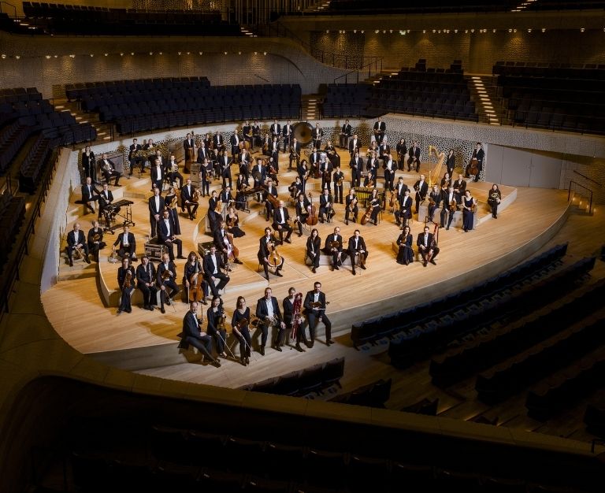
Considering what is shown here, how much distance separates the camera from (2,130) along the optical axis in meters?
14.6

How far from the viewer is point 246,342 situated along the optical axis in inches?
388

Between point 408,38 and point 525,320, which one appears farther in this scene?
point 408,38

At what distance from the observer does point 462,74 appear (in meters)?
24.4

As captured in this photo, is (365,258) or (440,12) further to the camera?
(440,12)

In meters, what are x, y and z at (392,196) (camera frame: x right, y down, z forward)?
(2.29, -1.27, 16.56)

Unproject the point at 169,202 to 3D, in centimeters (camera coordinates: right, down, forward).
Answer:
(-297, -98, 1456)

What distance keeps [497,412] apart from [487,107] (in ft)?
51.9

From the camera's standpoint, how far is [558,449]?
607 centimetres

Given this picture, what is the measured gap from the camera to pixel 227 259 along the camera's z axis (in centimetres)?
1241

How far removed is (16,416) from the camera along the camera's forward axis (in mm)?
5551

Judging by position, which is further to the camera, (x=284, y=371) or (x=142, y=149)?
(x=142, y=149)

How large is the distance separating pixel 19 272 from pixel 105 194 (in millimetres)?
6481

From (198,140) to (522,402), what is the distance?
52.4 feet

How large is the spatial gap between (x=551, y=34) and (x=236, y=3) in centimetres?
1315

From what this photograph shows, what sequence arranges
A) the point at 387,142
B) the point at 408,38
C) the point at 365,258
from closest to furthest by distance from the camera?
the point at 365,258 < the point at 387,142 < the point at 408,38

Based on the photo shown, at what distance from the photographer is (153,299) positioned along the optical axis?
435 inches

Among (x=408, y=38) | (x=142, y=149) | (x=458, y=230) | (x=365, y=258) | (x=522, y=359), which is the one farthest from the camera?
(x=408, y=38)

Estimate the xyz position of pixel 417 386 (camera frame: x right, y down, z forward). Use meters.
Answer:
(1.64, 1.99, 9.27)

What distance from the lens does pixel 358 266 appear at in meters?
13.4

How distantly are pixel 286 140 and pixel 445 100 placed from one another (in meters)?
5.81

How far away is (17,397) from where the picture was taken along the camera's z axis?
571cm

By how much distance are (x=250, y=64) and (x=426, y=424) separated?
75.8 feet
